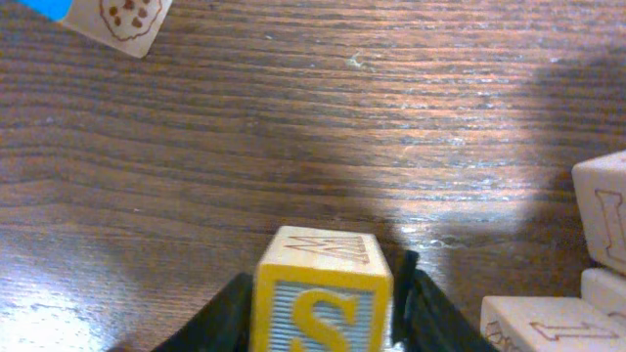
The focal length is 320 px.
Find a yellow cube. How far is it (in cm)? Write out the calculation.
Pixel: (323, 278)
Edge pixels: (254, 288), (390, 295)
Size in pixels = sqrt((390 - 254)^2 + (295 - 288)^2) = 136 px
True size: about 3.0 cm
Depth = focal length * true size / size in pixels = 320 * 3.0 / 136 = 7.1 cm
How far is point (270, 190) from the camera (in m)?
0.100
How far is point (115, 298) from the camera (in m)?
0.107
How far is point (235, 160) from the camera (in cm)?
10.0
